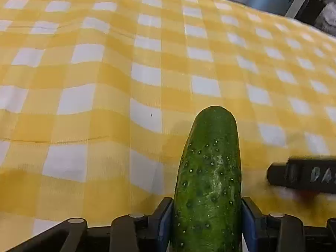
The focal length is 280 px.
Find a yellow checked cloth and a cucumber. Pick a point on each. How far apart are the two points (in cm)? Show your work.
Yellow checked cloth: pixel (78, 68), depth ≈ 22.1 cm
Cucumber: pixel (209, 187), depth ≈ 13.5 cm
Gap across the image ≈ 14.4 cm
Depth gap = 22.1 − 13.5 = 8.6 cm
Total distance = √(gap across the image² + depth gap²) = √(14.4² + 8.6²) = 16.8 cm
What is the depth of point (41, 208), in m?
0.146
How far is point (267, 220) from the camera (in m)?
0.109
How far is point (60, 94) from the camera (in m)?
0.202
